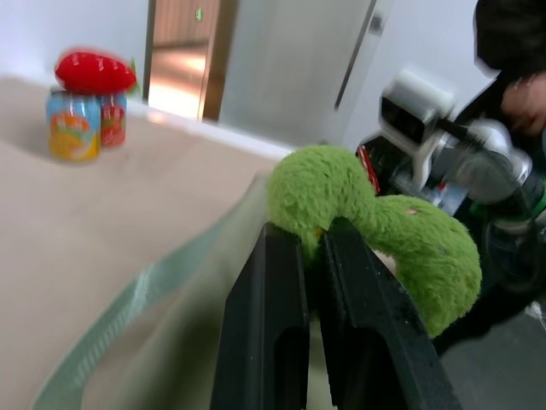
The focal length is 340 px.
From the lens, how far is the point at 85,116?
421 millimetres

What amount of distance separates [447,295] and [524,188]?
0.312 metres

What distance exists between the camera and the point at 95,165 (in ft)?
1.478

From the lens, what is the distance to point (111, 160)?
47.6 centimetres

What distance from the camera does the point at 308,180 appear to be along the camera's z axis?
0.087 m

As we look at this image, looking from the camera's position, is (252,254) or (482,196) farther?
(482,196)

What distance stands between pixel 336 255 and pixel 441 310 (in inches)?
1.74

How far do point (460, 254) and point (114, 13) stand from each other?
1029 millimetres

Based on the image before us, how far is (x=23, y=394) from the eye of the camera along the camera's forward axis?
20.6 centimetres

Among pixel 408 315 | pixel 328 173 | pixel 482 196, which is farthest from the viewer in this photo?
pixel 482 196

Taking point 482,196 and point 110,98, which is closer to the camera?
point 482,196

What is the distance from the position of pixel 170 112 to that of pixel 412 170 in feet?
1.927

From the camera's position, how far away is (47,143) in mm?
464

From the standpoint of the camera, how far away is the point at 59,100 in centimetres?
40.6

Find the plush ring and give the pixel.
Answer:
(375, 231)

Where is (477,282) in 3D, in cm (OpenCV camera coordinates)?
(5.6, 2.1, 9.1)

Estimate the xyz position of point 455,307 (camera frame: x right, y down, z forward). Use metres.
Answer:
(0.051, 0.028, 0.092)

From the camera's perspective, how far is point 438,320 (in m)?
0.094
